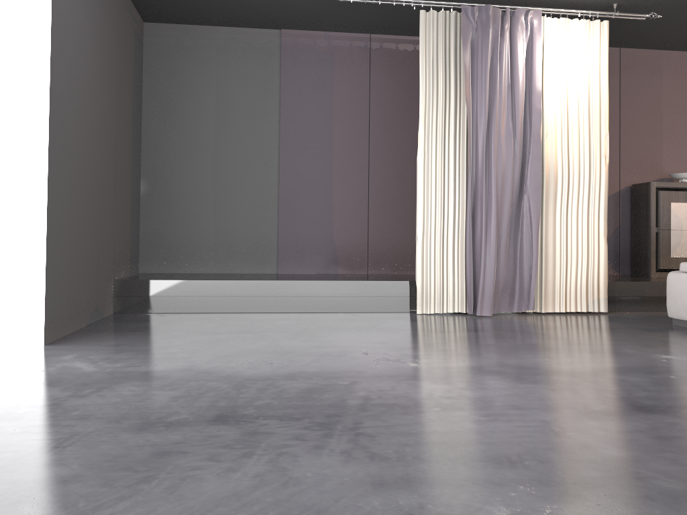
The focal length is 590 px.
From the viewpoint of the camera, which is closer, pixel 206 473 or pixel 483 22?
pixel 206 473

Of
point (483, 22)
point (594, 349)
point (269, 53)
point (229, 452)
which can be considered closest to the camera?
point (229, 452)

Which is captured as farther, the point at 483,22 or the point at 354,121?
the point at 354,121

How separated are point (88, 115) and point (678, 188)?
6197 mm

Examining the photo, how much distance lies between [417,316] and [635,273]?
10.4ft

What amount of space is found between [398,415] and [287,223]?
437cm

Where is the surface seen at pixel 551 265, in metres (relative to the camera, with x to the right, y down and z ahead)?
(1.98, 0.35, 5.67)

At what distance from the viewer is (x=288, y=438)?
2.02m

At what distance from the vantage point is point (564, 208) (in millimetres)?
5686

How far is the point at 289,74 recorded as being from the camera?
656 cm

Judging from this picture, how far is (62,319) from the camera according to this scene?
402 cm

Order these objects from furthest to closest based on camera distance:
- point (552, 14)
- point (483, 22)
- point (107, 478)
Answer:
point (552, 14) > point (483, 22) > point (107, 478)

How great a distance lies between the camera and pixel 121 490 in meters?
1.59

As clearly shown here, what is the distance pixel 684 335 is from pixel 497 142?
2203 mm

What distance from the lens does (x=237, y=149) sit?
256 inches

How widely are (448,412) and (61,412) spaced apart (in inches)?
59.4

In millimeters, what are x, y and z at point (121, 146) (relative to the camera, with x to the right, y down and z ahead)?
(-2063, -758, 5512)

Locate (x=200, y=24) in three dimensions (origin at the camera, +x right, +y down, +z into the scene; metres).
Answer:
(-1.55, -2.21, 6.44)

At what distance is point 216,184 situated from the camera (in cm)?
646

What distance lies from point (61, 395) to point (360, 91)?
193 inches

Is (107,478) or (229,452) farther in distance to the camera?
(229,452)

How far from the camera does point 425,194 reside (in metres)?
5.56

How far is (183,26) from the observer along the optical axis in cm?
645
